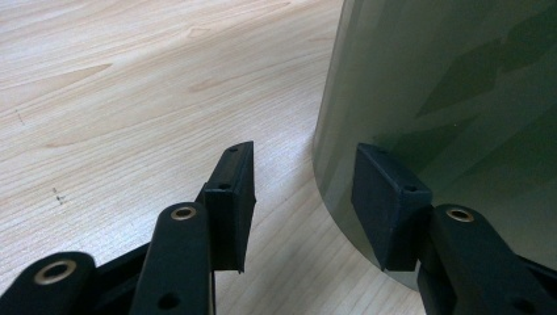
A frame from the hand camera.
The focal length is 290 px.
Depth of the surface at (x=473, y=145) from the viewer? Answer in cm.
7.4 cm.
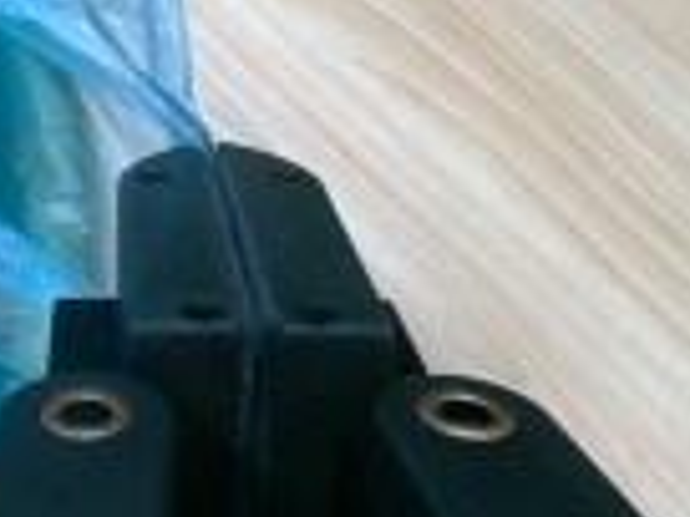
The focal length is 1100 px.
Depth of the surface at (x=322, y=154) from the viewer? Answer in cm.
35.4 cm.
